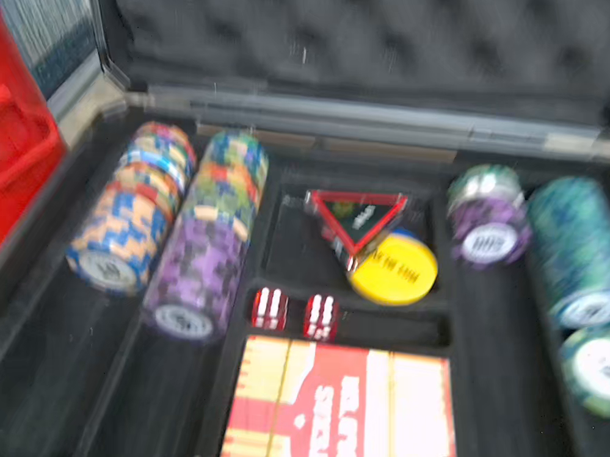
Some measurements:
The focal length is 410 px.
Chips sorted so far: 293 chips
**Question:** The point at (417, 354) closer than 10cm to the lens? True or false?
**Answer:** false

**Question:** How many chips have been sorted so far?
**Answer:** So far, 293 chips have been sorted.

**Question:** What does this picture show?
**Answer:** It shows an open black case holding a poker set, with stacks of colourful chips, two red dice and some other game pieces.

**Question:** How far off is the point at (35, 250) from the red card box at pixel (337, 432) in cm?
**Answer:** approximately 15.7cm

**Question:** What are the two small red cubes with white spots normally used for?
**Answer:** Rolling random numbers in games

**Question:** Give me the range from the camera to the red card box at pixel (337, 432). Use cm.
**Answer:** approximately 16.1cm

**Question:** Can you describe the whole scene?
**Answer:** An open case with a dark foam-lined lid holds rows of poker chips in slots on the left and right. In the middle are a triangular piece with a red border, a round yellow disc, two red dice and a red and cream box. The image is blurry, and a bright red object sits outside the case at the upper left.

